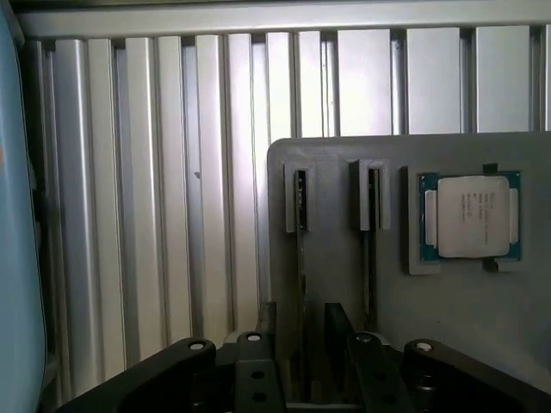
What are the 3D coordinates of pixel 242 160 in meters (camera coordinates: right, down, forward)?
(-0.019, -0.029, 0.198)

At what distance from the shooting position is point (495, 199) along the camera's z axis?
17.3 cm

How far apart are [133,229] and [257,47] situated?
0.129 meters

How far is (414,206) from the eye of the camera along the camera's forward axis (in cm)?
17.6

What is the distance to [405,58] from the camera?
19.4 centimetres

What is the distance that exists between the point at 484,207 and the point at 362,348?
0.119m

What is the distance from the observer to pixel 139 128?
0.646 ft

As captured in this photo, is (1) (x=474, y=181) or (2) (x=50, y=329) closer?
(1) (x=474, y=181)

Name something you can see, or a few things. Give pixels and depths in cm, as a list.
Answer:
- ram (300, 206): 17.0 cm
- processor (469, 215): 17.3 cm

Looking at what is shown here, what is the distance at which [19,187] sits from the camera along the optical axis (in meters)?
0.159

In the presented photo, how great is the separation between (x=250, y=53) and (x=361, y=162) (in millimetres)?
93

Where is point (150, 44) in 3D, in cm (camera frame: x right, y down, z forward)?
(-7.2, -9.7, 19.5)

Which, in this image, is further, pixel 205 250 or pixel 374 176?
pixel 205 250

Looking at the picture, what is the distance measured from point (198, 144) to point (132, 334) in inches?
4.71

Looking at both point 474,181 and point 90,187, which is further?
point 90,187

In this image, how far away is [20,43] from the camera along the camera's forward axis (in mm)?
170

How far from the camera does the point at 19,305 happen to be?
0.524ft

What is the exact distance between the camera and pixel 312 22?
0.193 meters
